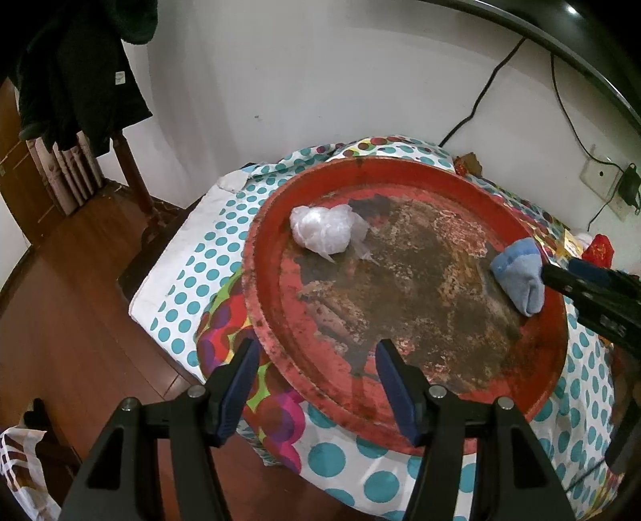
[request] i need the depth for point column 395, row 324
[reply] Roughly 19.0 centimeters.
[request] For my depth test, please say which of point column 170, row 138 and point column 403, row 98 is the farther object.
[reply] Point column 170, row 138.
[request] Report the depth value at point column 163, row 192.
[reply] Roughly 108.8 centimeters.
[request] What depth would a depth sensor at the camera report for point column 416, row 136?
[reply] Roughly 39.5 centimeters.
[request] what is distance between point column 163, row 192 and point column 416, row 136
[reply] Roughly 124.5 centimeters.
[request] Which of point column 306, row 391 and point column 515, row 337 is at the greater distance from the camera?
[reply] Point column 515, row 337.
